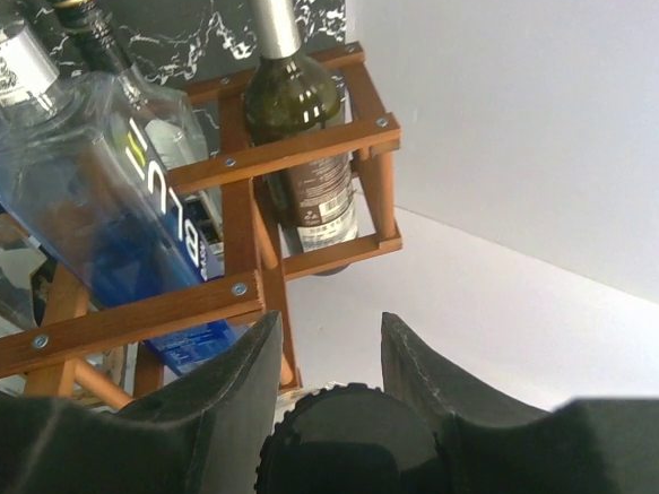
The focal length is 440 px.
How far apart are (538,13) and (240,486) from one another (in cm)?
57.5

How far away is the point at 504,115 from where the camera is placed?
1.899 feet

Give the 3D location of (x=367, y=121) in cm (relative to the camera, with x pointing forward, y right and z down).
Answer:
(30.0, 2.6, -8.4)

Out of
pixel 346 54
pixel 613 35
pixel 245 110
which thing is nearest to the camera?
pixel 245 110

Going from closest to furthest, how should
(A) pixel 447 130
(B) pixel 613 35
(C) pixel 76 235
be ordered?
(C) pixel 76 235
(B) pixel 613 35
(A) pixel 447 130

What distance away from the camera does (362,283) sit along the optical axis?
0.632m

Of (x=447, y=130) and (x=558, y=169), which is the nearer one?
(x=558, y=169)

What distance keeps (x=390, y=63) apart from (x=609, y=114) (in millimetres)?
288

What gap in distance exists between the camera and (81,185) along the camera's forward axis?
0.666 ft

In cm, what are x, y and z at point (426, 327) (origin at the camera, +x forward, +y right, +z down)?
(57.1, 12.6, 10.4)

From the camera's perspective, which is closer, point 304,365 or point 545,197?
point 304,365

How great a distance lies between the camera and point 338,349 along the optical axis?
1.790ft

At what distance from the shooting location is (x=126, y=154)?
8.36 inches

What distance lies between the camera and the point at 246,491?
0.083m

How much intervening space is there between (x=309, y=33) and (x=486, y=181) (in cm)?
31.7

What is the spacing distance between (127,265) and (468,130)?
1.677ft

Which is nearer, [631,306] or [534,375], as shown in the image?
[534,375]

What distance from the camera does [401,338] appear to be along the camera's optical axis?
0.371ft

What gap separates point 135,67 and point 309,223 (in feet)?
0.565

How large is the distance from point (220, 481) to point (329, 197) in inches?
12.22

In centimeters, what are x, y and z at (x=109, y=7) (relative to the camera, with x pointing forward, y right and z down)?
(35.0, -17.2, -18.6)

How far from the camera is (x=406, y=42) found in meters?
0.600

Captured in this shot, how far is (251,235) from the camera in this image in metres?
0.261
